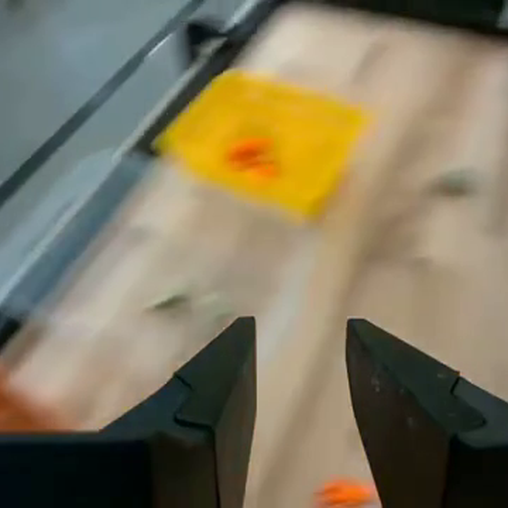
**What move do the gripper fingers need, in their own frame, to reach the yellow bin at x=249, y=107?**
24 mm to the left, then 41 mm up, then 388 mm forward

